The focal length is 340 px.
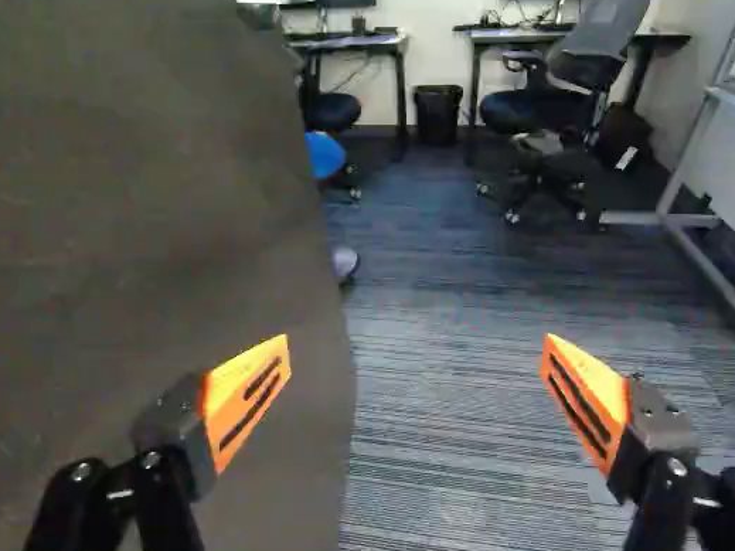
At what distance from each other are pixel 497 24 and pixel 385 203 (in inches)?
59.85

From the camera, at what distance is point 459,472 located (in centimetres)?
87.5

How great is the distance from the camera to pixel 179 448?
11.8cm

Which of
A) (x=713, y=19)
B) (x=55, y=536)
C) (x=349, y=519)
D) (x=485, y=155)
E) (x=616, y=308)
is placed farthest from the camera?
(x=485, y=155)

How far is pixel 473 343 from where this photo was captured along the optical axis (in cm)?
117.0

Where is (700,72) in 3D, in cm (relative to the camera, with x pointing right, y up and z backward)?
(176.1, 107.9, -152.4)

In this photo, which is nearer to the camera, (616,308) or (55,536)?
(55,536)

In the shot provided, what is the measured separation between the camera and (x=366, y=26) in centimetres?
243.4

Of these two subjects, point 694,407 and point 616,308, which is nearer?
point 694,407

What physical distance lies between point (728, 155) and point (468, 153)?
1.447m

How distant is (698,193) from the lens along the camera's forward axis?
60.79 inches

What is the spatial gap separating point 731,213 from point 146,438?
2.145 metres

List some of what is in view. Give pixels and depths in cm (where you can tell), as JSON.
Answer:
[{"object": "bin", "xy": [438, 114], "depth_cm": 247.9}, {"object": "brown door", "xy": [155, 183]}, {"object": "whiteboard stand", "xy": [715, 275], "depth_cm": 111.5}, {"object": "office chair", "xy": [588, 63]}]

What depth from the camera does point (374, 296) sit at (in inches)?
55.44

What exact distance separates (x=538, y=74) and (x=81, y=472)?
7.026 ft

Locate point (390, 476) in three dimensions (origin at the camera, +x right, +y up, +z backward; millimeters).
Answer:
(62, -527, -894)

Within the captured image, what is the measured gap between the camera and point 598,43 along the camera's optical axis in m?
1.326

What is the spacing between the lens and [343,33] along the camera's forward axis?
2407mm
